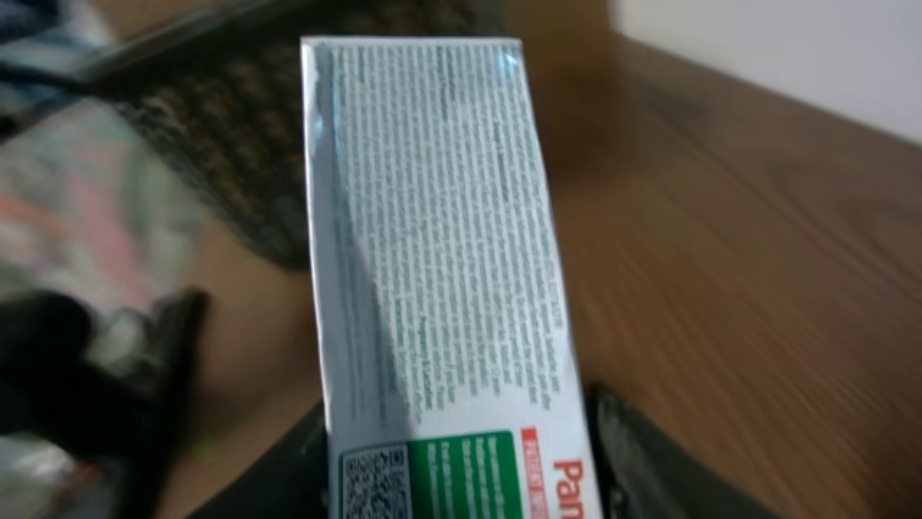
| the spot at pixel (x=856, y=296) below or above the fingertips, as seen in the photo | above |
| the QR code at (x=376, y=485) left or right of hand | left |
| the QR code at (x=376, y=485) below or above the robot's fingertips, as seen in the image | below |
